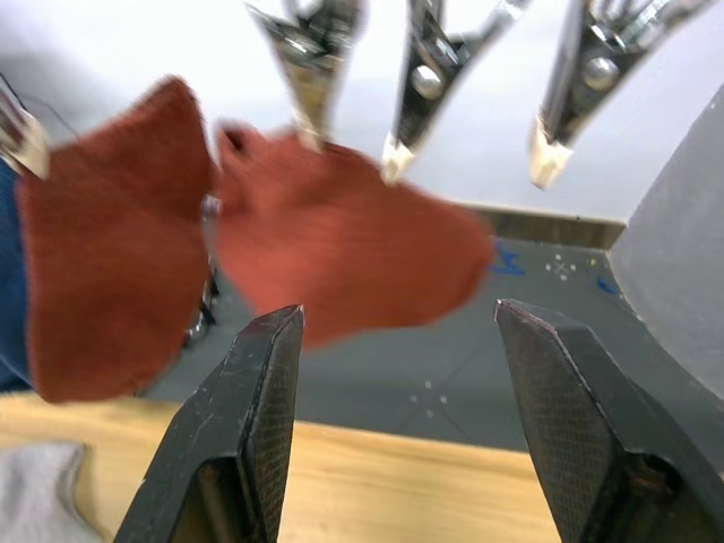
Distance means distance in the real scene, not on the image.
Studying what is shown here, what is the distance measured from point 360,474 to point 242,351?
0.886 ft

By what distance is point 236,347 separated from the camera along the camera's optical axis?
75mm

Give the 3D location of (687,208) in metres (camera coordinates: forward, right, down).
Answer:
(0.925, 0.684, -0.130)

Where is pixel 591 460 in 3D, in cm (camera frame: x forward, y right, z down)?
(6.2, 3.2, 2.7)

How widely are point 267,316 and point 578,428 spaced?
0.056 m

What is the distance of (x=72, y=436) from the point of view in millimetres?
325

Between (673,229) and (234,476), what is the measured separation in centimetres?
116.5

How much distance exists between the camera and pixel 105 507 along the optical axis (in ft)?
0.979

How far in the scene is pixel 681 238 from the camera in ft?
3.129

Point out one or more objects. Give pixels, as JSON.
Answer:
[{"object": "red sock", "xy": [339, 253]}]

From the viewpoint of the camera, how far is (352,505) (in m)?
0.299

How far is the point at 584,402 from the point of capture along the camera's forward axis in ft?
0.209

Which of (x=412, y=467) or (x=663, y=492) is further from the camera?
(x=412, y=467)

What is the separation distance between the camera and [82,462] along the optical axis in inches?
12.35

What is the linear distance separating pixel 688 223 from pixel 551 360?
108.1 centimetres

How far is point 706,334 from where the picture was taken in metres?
0.917

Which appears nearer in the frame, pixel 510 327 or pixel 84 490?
pixel 510 327

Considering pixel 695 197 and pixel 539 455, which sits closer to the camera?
pixel 539 455
